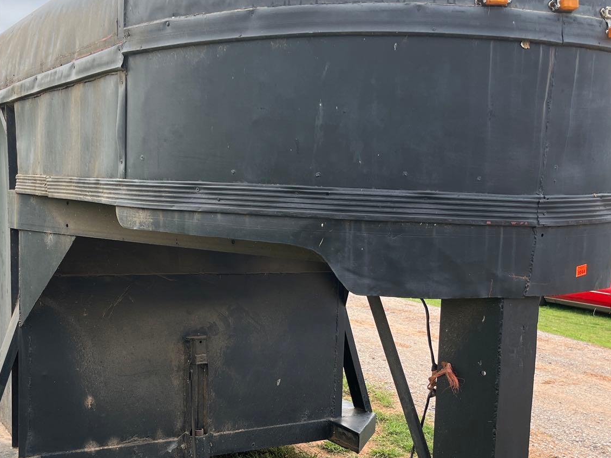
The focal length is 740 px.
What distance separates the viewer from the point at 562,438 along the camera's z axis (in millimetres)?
6869

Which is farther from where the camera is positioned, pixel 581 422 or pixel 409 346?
pixel 409 346

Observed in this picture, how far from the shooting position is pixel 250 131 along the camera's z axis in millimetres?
2463

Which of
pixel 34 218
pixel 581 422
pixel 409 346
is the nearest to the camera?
pixel 34 218

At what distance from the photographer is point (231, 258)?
4277 mm

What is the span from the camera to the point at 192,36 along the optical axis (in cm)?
256

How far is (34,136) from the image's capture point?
143 inches

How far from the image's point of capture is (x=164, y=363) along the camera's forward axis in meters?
4.18

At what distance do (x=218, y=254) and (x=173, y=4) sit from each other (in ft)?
5.84

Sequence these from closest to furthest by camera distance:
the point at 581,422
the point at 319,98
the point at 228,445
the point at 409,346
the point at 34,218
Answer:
1. the point at 319,98
2. the point at 34,218
3. the point at 228,445
4. the point at 581,422
5. the point at 409,346

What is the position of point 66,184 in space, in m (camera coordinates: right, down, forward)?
(-1.06, -0.20, 3.20)

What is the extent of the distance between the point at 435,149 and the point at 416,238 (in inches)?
11.1

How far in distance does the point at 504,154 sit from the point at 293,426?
110 inches

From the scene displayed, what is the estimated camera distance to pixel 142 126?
270 cm

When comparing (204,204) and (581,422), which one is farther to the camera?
(581,422)

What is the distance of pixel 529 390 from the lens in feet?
8.47

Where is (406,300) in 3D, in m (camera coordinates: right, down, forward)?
(2.04, 1.48, 15.31)

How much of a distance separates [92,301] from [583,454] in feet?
15.1

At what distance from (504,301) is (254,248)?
2.97 feet

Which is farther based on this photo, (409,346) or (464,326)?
(409,346)

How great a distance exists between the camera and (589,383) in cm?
926

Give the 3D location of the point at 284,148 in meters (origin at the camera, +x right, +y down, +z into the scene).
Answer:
(-0.07, -0.26, 2.43)

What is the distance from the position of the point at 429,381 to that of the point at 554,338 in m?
10.7
